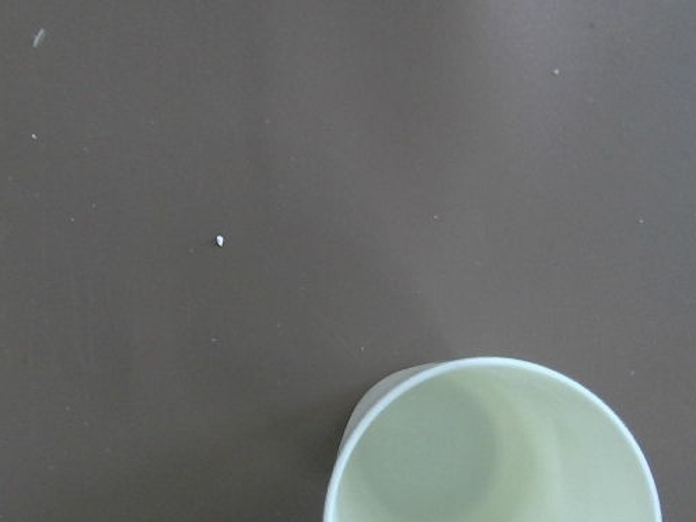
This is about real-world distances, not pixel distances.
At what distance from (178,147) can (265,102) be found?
0.04 meters

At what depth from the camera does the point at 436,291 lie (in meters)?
0.23

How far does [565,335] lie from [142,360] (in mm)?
149

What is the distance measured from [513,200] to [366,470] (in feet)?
0.36

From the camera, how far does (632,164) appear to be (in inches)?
9.55

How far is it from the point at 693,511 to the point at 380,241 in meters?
0.14

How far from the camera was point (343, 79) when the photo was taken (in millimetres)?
237

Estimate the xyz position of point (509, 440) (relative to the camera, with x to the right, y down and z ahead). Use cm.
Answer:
(5.5, 6.1, 22.7)

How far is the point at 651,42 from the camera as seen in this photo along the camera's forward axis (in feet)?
0.81

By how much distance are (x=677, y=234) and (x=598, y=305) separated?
4.0 centimetres

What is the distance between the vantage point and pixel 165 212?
0.23 metres

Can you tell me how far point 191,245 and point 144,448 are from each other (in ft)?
0.23

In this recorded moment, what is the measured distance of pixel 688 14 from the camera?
0.25 metres

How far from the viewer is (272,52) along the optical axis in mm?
236

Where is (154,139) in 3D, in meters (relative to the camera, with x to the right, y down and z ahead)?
(-0.069, -0.044, 0.230)

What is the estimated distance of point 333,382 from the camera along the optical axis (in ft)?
0.75

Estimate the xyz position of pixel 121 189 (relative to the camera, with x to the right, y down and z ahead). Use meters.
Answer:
(-0.081, -0.025, 0.228)

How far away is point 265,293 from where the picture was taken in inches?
9.04
